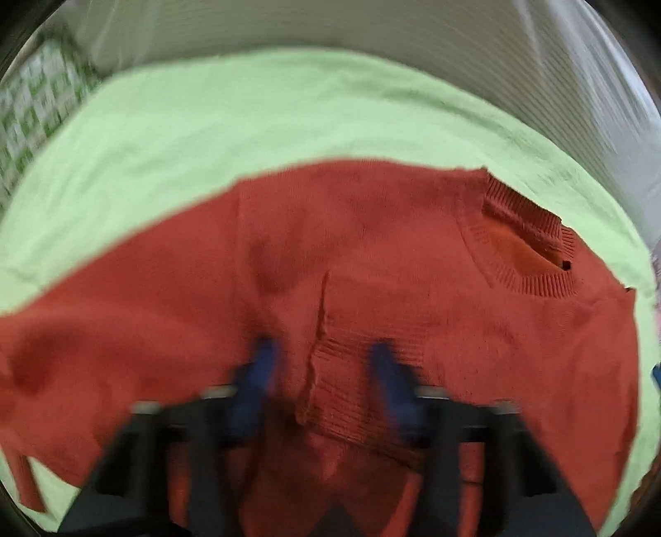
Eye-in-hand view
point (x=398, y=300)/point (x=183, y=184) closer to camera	point (x=398, y=300)
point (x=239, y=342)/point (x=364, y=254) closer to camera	point (x=239, y=342)
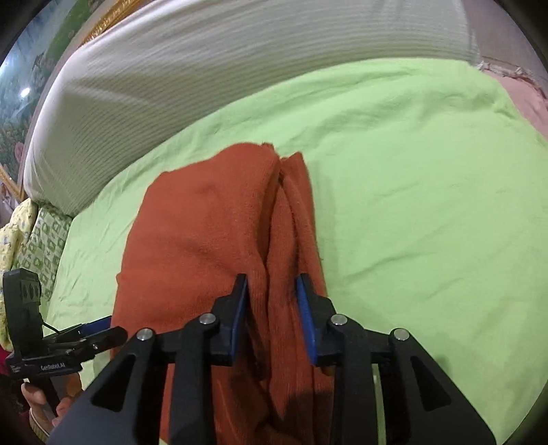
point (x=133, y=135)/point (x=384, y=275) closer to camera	point (x=384, y=275)
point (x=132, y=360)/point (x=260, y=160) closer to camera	point (x=132, y=360)
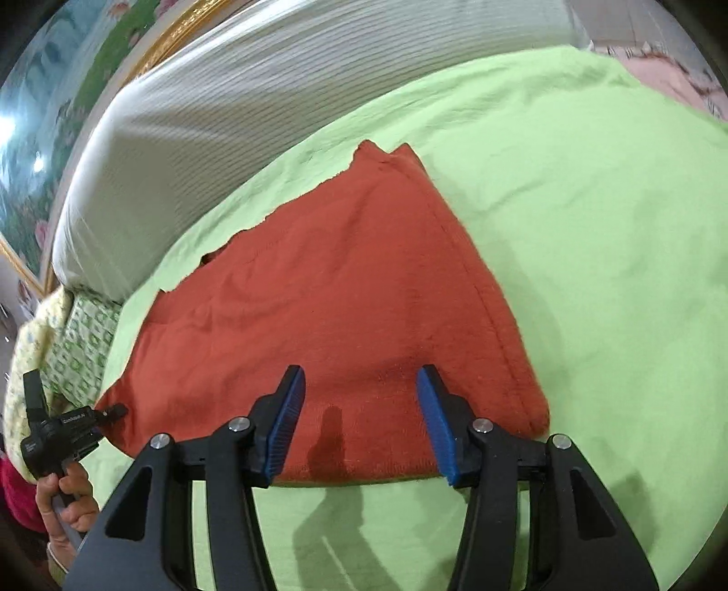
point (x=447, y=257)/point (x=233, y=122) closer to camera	point (x=447, y=257)
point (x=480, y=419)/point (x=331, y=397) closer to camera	point (x=480, y=419)
